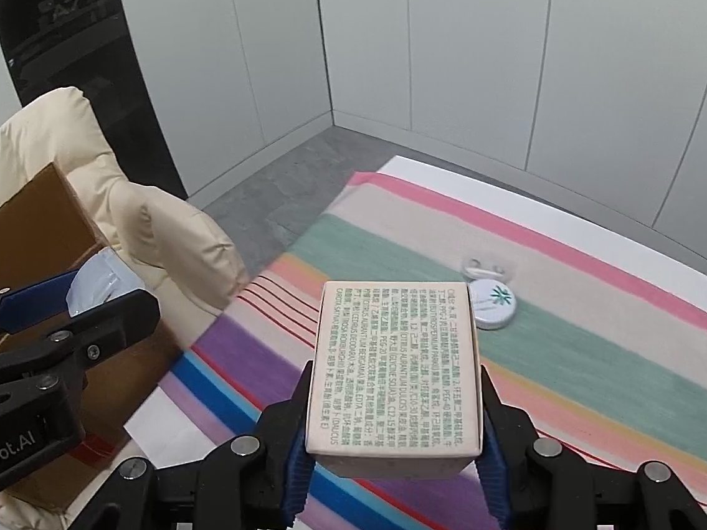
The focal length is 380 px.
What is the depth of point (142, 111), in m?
0.909
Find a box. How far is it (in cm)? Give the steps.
Location: (395, 375)
Edge pixels: (311, 379), (480, 379)
Size in the image = 480 - 311 = 169 px
Physical size ≈ 4.2 cm
Distance = focal length * physical size / size in the image = 380 * 4.2 / 169 = 9.4 cm
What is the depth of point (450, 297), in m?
0.105
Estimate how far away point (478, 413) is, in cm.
8.5
